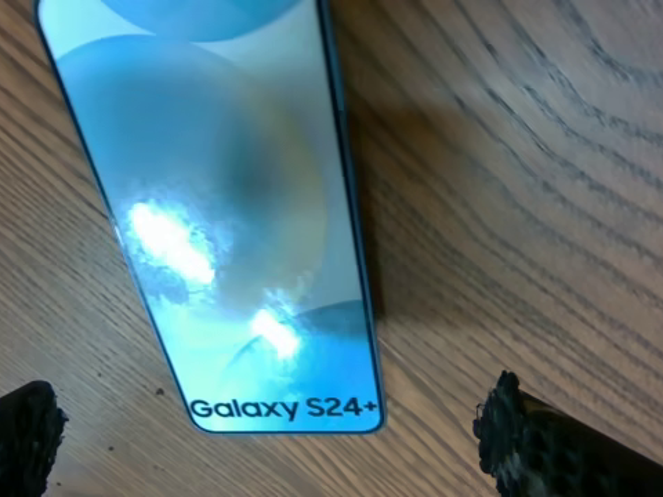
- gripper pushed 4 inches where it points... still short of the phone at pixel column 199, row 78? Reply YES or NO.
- NO.
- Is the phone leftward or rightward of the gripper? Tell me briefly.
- Left for the phone.
